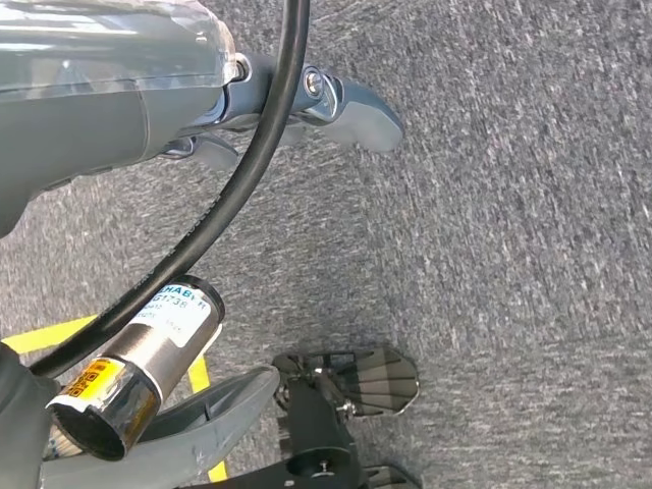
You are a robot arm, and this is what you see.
viewer distance to the surface at (289, 175): 29.7 inches.
depth at the surface at (552, 91): 25.0 inches.
distance the surface at (651, 37) to the surface at (375, 363): 22.7 inches.
